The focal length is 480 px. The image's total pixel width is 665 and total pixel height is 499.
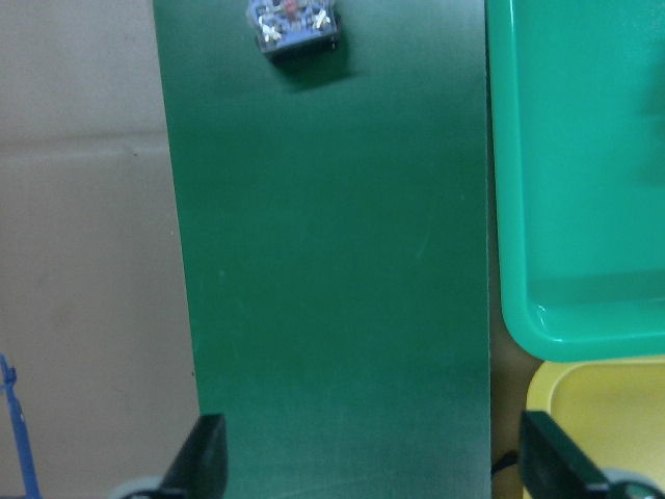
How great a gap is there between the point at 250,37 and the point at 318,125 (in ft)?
0.16

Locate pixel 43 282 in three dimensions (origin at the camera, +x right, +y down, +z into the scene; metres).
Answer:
(-0.195, 0.024, 0.317)

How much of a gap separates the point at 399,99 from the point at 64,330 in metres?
0.27

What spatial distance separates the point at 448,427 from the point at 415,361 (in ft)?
0.13

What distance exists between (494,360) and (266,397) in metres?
0.15

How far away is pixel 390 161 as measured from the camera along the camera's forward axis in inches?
8.79

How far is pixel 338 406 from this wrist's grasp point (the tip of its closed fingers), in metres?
0.09

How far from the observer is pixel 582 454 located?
118 mm

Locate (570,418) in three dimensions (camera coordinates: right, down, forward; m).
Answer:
(0.153, 0.114, 0.316)

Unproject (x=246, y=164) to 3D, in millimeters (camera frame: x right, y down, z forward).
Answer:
(-43, -38, 225)

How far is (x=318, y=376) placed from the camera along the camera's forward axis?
0.24 m

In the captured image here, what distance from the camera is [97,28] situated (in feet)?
0.94

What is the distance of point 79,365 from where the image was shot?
32.6 centimetres

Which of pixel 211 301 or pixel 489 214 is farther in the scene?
pixel 489 214

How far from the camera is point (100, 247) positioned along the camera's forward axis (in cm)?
31.1

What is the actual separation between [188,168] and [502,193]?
0.17 m

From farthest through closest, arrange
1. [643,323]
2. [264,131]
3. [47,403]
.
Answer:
1. [47,403]
2. [643,323]
3. [264,131]

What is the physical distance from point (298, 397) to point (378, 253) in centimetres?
8.5

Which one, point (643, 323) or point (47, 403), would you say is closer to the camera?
point (643, 323)

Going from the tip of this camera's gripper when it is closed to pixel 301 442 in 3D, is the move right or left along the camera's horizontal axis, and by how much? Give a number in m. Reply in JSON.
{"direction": "left", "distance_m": 0.030}

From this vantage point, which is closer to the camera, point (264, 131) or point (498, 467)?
point (264, 131)

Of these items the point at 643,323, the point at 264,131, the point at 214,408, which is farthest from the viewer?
the point at 643,323

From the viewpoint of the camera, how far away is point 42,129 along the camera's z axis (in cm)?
29.9

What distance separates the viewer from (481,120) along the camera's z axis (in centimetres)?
21.8

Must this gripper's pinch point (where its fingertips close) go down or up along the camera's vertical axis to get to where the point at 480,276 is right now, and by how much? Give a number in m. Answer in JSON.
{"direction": "up", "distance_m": 0.046}

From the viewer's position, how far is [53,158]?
30.2 cm

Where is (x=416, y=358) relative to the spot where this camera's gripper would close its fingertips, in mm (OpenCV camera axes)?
(28, -4, 81)
